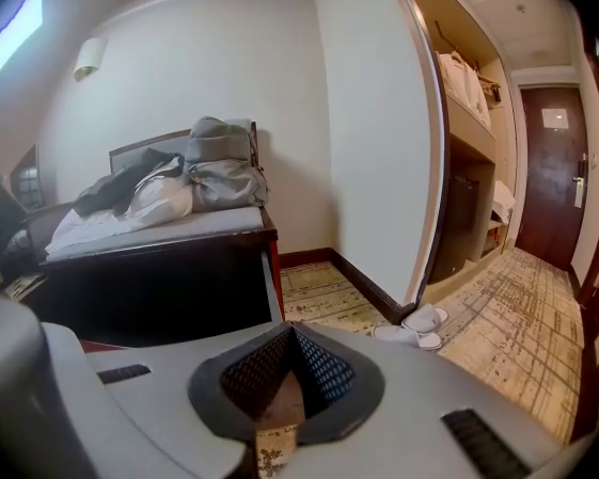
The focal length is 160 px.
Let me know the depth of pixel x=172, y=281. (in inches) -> ~12.8 in.
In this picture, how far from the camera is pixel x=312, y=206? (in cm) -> ~101.5 cm.
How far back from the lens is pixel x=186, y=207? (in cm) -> ~49.7 cm.
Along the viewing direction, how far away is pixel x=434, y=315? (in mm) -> ~517 mm.
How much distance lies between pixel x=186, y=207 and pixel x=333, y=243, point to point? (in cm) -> ~88.8 cm.
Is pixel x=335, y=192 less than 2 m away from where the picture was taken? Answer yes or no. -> Yes.
